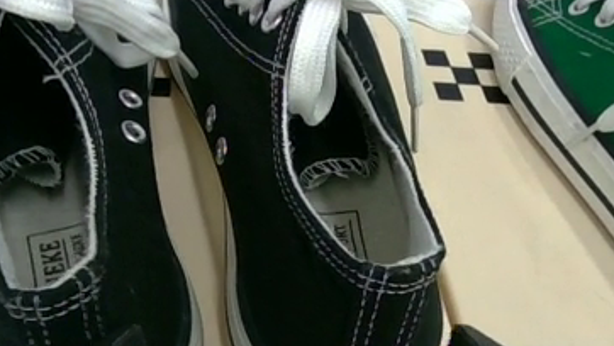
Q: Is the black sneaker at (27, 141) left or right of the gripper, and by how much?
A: 0.078m left to line up with the black sneaker at (27, 141).
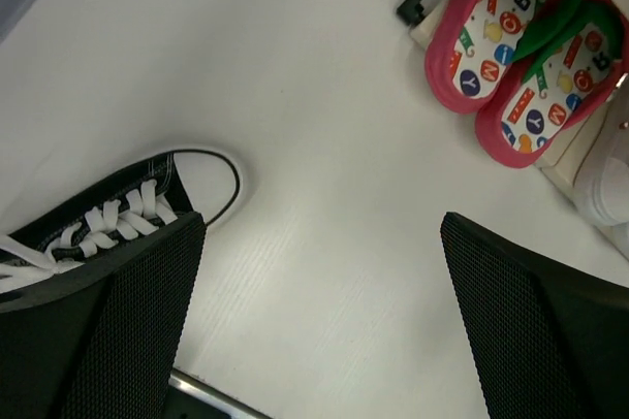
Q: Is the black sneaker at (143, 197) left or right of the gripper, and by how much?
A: 0.153m left to line up with the black sneaker at (143, 197).
